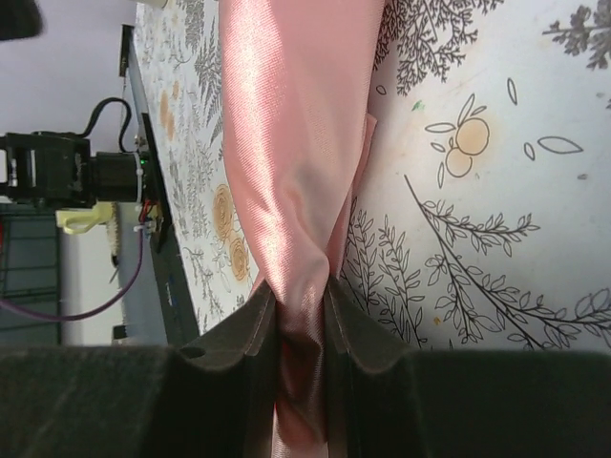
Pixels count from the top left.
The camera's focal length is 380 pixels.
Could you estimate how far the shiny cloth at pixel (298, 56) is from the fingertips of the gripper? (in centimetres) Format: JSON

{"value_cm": 8.2}

